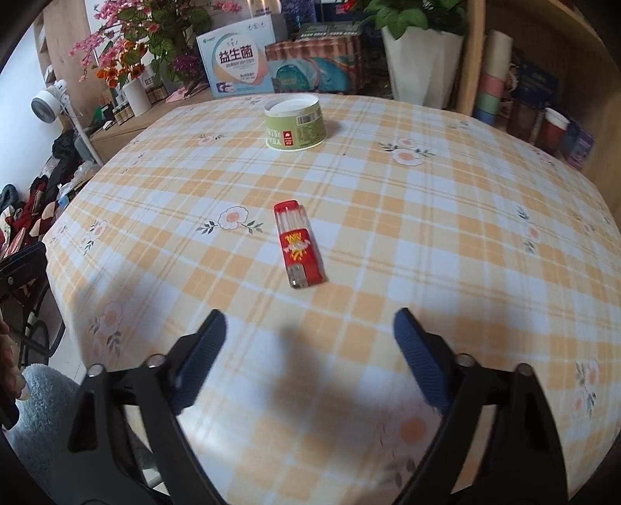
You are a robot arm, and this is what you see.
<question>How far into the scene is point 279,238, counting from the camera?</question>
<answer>Approx. 20.2 cm</answer>
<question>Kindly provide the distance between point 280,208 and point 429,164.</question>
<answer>Approx. 18.5 cm</answer>
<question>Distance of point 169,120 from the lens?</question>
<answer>Approx. 48.2 cm</answer>
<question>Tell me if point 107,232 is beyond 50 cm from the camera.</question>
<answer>Nope</answer>
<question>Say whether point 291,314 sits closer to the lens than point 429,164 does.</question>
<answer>Yep</answer>
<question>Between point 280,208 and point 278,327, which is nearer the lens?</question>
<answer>Point 278,327</answer>
